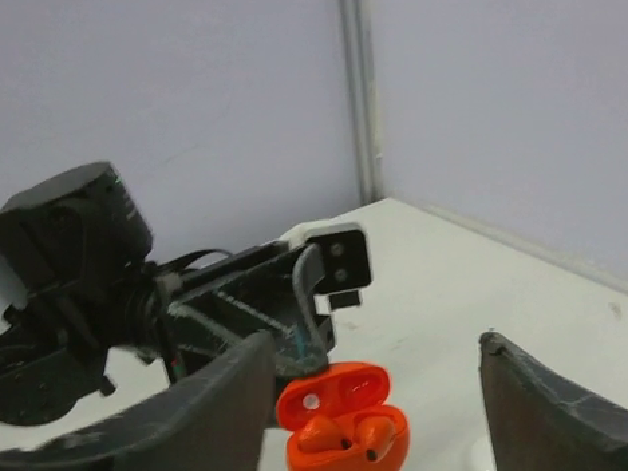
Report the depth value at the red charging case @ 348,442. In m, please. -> 0.193 m
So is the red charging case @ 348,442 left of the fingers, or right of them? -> left
